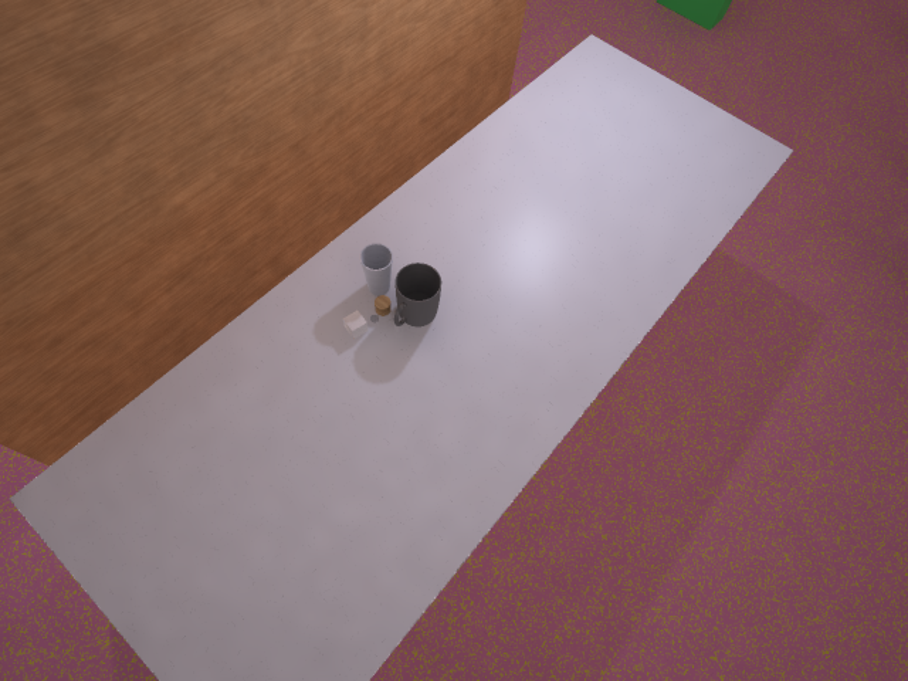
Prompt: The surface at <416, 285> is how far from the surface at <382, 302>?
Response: 8.2cm

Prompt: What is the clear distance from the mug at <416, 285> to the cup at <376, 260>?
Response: 2.3cm

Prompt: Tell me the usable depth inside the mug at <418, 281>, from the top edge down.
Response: 10.3cm

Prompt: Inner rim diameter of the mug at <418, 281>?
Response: 8.6cm

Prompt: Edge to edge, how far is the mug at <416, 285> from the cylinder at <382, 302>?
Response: 1.3cm

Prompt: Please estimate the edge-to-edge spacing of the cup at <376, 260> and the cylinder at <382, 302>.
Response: 1.5cm

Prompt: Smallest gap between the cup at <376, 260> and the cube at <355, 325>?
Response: 6.2cm

